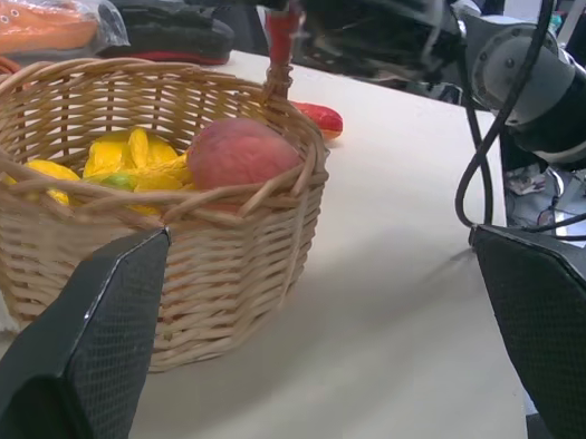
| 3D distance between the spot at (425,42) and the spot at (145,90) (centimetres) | 19.5 |
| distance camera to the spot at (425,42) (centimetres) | 22.3 |
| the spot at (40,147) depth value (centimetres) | 26.5 |
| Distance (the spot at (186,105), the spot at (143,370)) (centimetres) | 27.5 |
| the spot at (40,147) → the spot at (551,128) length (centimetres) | 32.5 |
